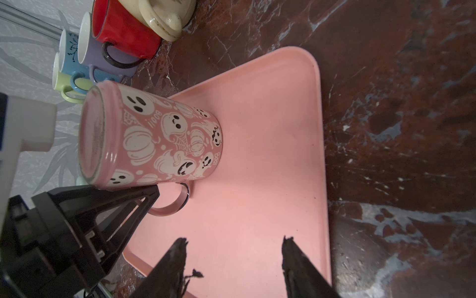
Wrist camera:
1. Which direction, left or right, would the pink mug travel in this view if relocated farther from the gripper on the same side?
left
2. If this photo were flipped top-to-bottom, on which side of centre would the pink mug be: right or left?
left
